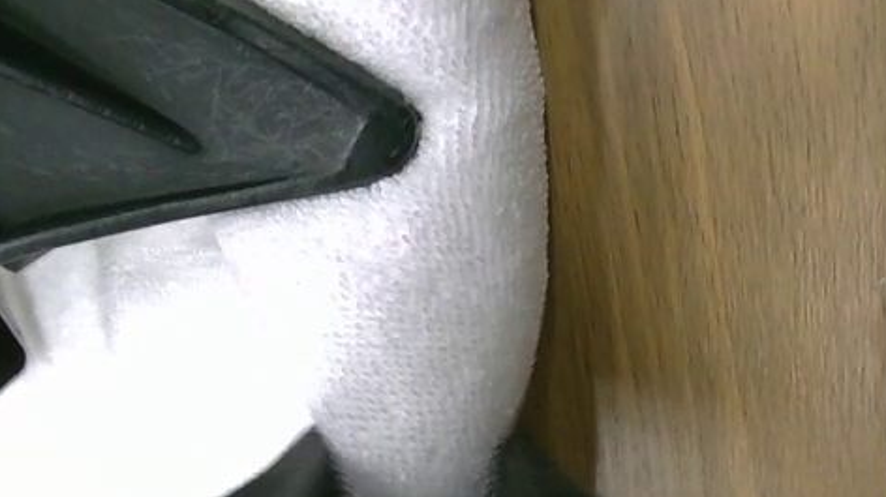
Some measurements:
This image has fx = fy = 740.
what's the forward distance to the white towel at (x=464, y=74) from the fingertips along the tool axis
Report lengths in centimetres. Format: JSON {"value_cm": 3.1}
